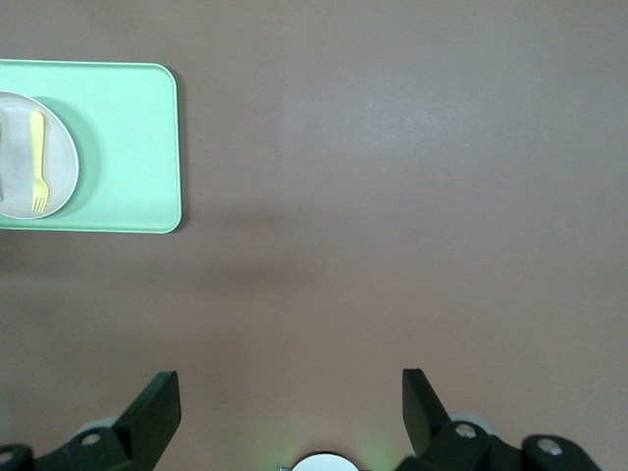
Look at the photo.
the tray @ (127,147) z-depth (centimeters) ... 61
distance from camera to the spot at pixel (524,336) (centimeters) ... 66
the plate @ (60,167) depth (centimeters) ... 61
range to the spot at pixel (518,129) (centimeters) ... 59
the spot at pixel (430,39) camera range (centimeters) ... 57
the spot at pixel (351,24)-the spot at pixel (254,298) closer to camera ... spot at pixel (351,24)
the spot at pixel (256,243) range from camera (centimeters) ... 64
